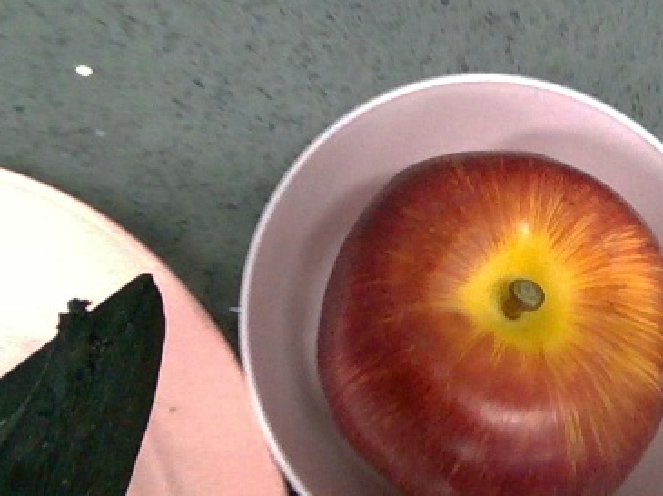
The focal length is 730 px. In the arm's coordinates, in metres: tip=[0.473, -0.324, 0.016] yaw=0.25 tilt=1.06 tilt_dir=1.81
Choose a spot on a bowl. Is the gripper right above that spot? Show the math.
Bowl: pixel (473, 111)
Spot straight below the gripper: (439, 376)
Error right in the image ≈ 0.012 m
Error up in the image ≈ 0.076 m
Image right, in the arm's axes = (cos(yaw), sin(yaw)) = (cos(0.25), sin(0.25)) = (0.969, 0.247)
Image up, in the arm's axes = (-sin(yaw), cos(yaw)) = (-0.247, 0.969)
Move = error right * image right + error up * image up = 0.012 * (0.969, 0.247) + 0.076 * (-0.247, 0.969) = (-0.007, 0.077) m
Goal = tip + move = (0.473, -0.324) + (-0.007, 0.077) = (0.466, -0.247) m
Length of the move = sqrt((-0.007)^2 + 0.077^2) = 0.077 m
Lined up (within 0.02 m)? 0.077 >= 0.02, so no
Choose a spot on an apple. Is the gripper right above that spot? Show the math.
Apple: pixel (496, 329)
Spot straight below the gripper: (439, 376)
Error right in the image ≈ 0.010 m
Error up in the image ≈ 0.009 m
Image right, in the arm's axes = (cos(yaw), sin(yaw)) = (cos(0.25), sin(0.25)) = (0.969, 0.247)
Image up, in the arm's axes = (-sin(yaw), cos(yaw)) = (-0.247, 0.969)
Move = error right * image right + error up * image up = 0.010 * (0.969, 0.247) + 0.009 * (-0.247, 0.969) = (0.007, 0.011) m
Goal = tip + move = (0.473, -0.324) + (0.007, 0.011) = (0.480, -0.313) m
Length of the move = sqrt(0.007^2 + 0.011^2) = 0.013 m
Lined up (within 0.02 m)? 0.013 < 0.02, so yes
